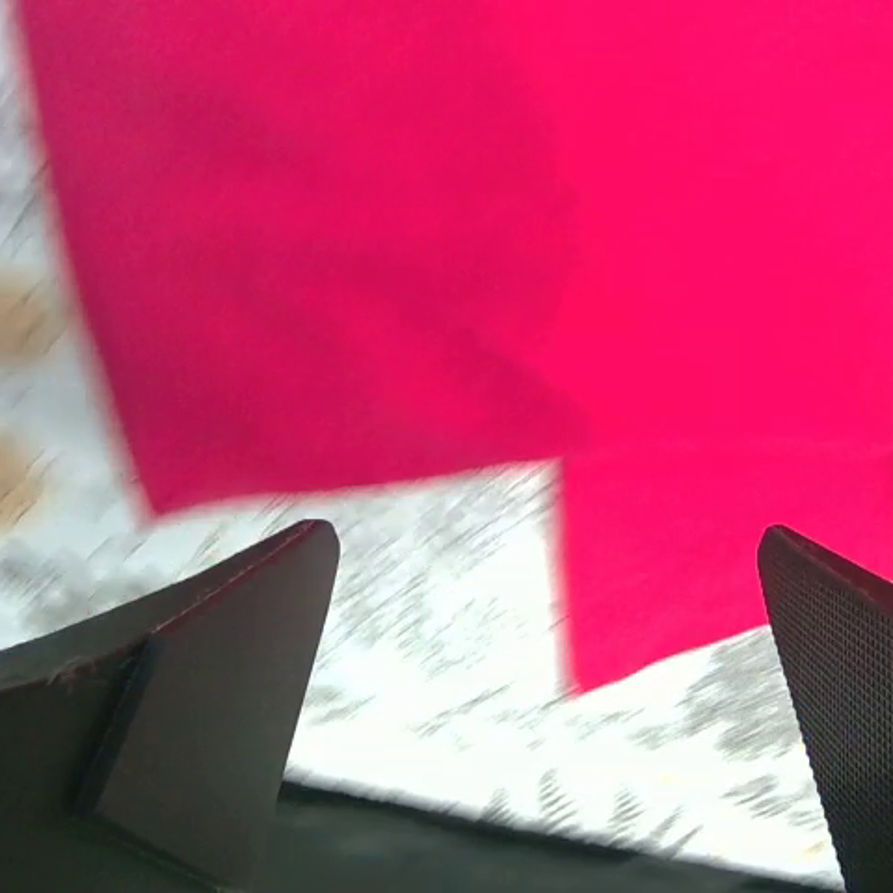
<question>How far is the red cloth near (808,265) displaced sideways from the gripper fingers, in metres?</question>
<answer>Looks like 0.073 metres right.</answer>
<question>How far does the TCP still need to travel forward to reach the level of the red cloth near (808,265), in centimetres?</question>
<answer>Close to 8.7 centimetres.</answer>
